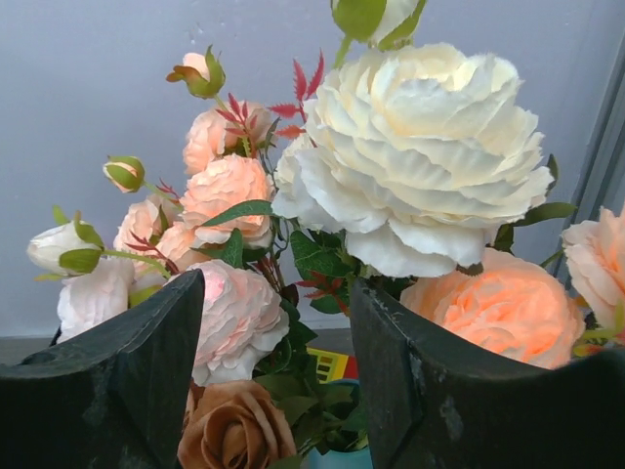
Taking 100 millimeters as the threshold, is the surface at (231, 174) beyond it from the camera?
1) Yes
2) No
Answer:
1) Yes
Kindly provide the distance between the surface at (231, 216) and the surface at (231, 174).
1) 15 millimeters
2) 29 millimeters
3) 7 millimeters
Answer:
2) 29 millimeters
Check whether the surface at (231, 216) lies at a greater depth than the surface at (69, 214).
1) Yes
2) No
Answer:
2) No
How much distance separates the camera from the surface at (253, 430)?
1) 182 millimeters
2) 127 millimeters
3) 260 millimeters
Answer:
1) 182 millimeters
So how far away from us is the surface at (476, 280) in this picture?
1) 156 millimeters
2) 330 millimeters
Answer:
1) 156 millimeters
